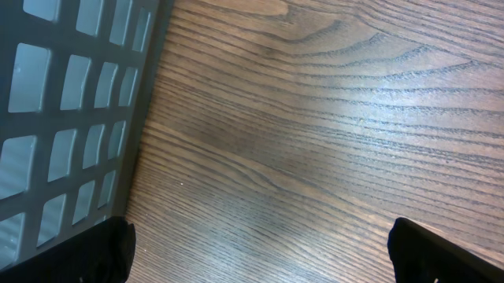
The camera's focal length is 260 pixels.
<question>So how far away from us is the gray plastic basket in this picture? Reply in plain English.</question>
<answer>The estimated depth of the gray plastic basket from the camera is 0.118 metres.</answer>
